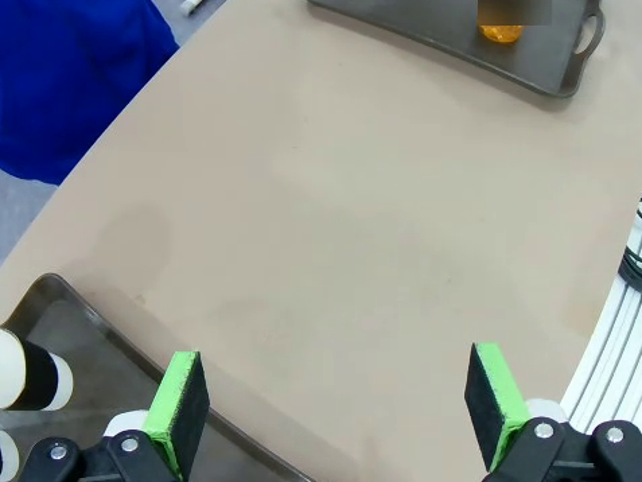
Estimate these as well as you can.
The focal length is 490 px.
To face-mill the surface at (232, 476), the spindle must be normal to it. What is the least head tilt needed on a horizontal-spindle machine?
88 deg

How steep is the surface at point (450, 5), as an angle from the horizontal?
1 deg

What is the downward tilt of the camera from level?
70 deg

